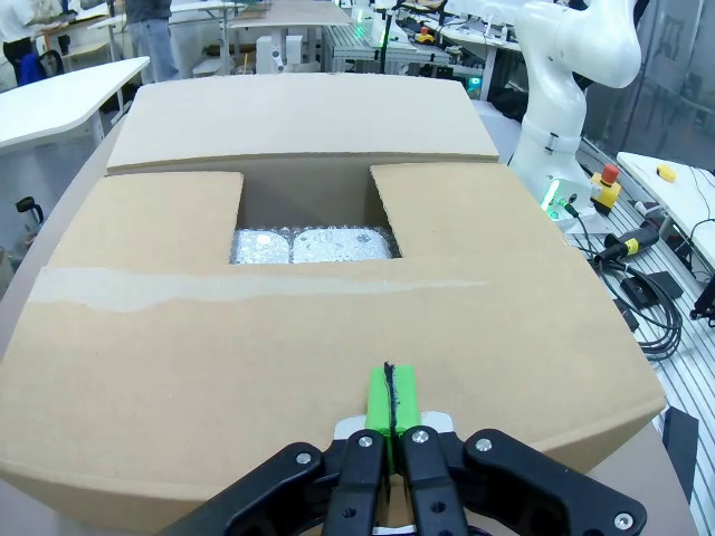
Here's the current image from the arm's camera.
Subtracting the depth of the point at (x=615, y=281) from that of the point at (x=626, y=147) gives 2175 mm.
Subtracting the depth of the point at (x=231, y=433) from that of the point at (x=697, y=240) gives 492 mm.
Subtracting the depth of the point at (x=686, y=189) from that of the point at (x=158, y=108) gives -461 mm.
